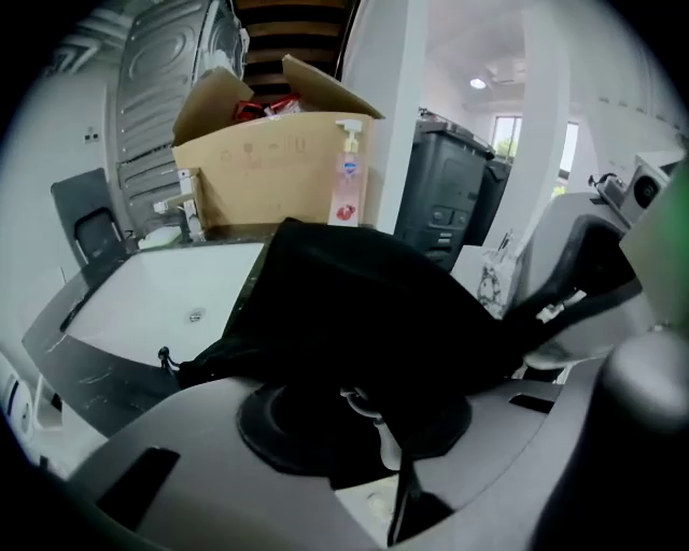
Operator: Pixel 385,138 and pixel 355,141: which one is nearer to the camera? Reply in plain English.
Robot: Of pixel 385,138 and pixel 355,141, nearest the camera position is pixel 355,141.
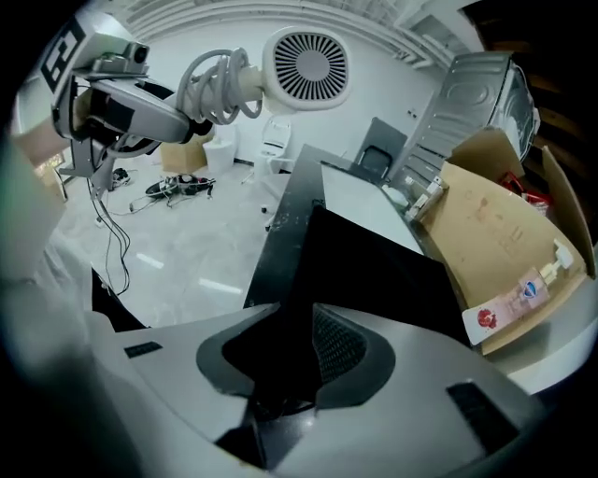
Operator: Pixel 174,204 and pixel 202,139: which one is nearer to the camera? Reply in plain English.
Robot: Of pixel 174,204 and pixel 202,139, nearest the camera position is pixel 174,204.
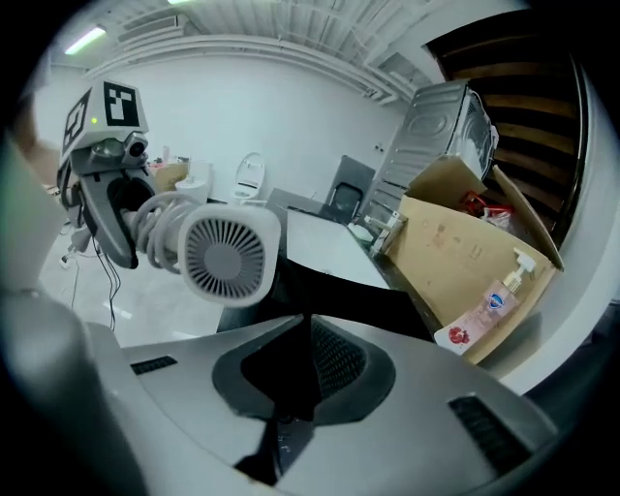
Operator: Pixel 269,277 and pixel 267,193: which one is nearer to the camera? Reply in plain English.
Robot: Of pixel 269,277 and pixel 267,193, nearest the camera position is pixel 269,277.
